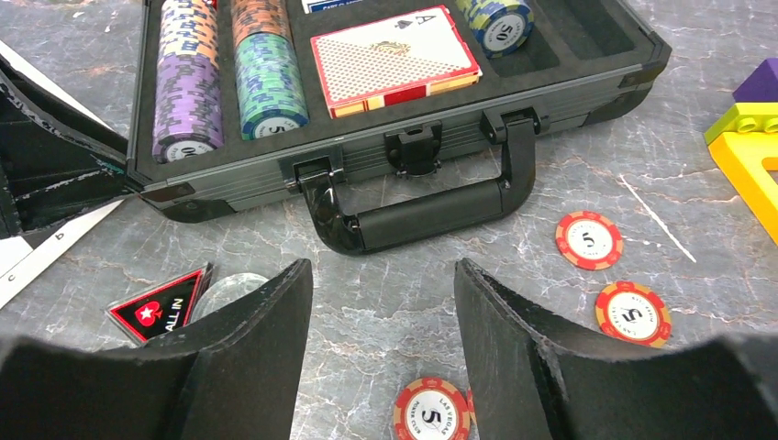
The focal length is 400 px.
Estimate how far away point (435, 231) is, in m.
0.243
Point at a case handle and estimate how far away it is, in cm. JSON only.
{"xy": [361, 234], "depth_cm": 23.7}
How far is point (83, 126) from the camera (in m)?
0.247
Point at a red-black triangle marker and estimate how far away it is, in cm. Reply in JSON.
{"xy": [150, 313], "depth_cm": 23.8}
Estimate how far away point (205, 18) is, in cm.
27.3
